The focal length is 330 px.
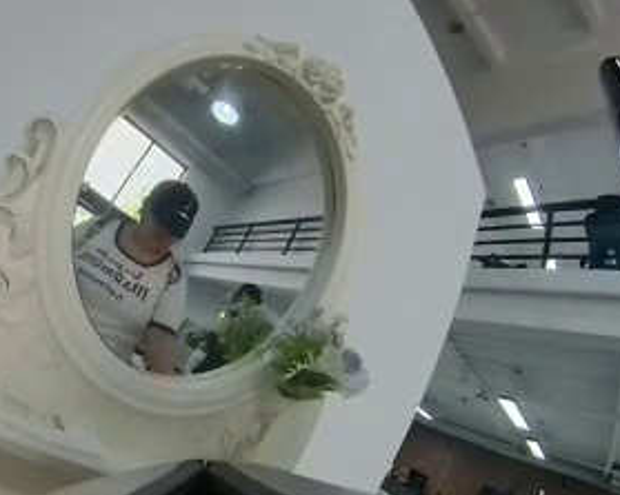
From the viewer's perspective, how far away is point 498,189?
13.867 ft

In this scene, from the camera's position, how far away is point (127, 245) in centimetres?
43.3

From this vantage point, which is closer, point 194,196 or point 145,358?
point 145,358

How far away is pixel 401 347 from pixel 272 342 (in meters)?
0.427

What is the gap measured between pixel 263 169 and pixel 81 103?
0.329 m

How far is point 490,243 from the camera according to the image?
3123 millimetres

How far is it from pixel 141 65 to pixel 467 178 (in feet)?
3.432

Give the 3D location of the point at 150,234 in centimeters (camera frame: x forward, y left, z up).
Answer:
(46.1, 23.2, 2.5)

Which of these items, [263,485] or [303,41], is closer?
[263,485]

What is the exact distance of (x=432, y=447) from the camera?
432.8 cm

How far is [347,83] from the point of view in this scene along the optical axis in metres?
0.728

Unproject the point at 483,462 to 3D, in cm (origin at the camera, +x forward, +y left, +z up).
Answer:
(416.8, -258.3, -280.9)

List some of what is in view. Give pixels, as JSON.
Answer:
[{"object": "oval mirror", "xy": [203, 220]}]

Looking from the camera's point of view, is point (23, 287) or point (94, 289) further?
point (94, 289)

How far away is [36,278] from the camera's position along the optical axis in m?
0.319

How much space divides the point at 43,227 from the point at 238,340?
367mm

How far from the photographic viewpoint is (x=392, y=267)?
807 mm

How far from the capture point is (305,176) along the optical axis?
26.85 inches
